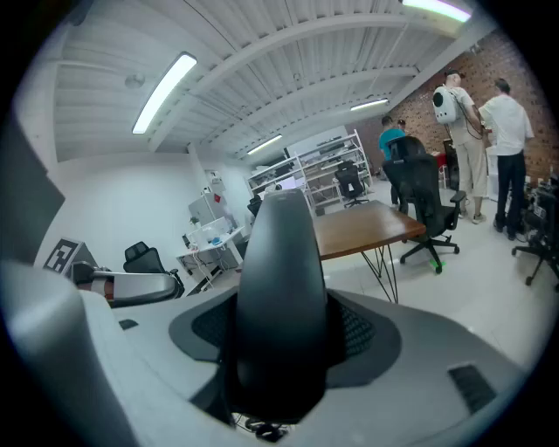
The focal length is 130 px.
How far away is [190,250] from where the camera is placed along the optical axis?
167.7 centimetres

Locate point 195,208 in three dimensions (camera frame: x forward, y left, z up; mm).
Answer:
(2072, 1506, 228)

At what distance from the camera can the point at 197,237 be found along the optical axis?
1426 millimetres

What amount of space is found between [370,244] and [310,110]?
3.871 metres

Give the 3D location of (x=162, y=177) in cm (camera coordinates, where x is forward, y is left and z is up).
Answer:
(173.5, 203.3, 74.6)

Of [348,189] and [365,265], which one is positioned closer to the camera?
[365,265]

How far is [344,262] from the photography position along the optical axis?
1.376m

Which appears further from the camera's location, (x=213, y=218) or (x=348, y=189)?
(x=348, y=189)

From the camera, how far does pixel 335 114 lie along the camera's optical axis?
3.119m

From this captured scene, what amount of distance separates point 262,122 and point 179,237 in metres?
3.121

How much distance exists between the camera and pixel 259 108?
2177mm

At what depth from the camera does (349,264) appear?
1.301 metres

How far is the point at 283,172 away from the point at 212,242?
4543 mm

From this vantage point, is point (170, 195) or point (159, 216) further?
point (170, 195)

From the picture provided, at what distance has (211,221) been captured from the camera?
2038 mm

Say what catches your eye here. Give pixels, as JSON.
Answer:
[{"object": "handset", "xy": [280, 278]}]

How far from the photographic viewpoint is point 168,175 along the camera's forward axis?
1852 mm

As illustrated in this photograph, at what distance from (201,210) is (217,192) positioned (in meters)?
0.468
